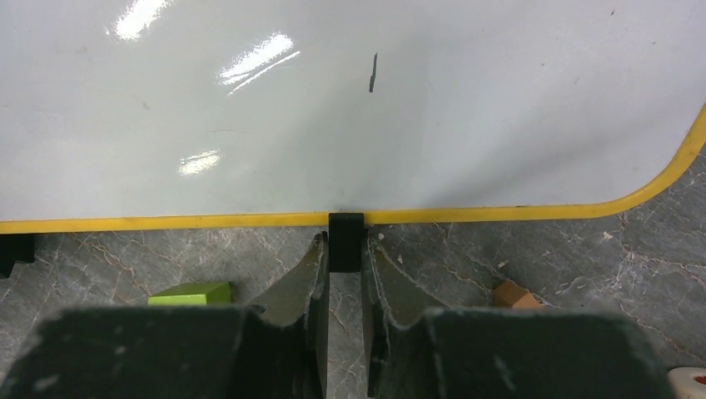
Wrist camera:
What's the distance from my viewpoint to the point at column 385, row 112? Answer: roughly 14.9 centimeters
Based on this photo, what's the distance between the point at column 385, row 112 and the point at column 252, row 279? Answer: roughly 9.7 centimeters
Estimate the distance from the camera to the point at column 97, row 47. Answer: roughly 15.7 centimeters
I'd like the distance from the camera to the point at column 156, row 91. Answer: roughly 15.8 centimeters
